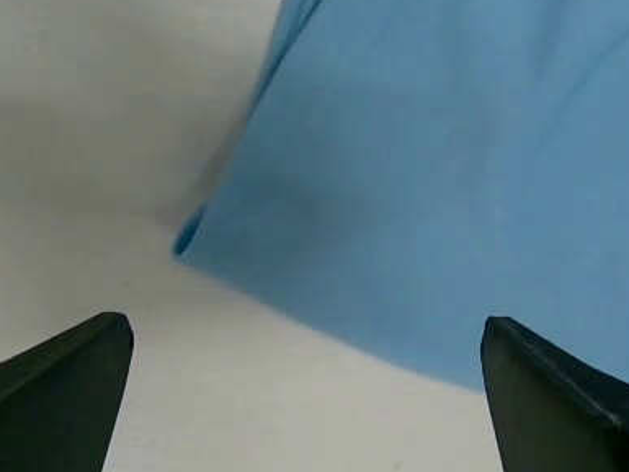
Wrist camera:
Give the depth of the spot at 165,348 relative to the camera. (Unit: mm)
247

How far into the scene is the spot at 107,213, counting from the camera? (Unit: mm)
211

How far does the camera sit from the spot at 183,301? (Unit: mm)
236

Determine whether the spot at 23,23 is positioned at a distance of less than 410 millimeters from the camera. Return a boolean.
True

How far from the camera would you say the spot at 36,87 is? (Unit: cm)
18.5

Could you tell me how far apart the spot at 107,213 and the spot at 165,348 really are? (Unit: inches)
2.5

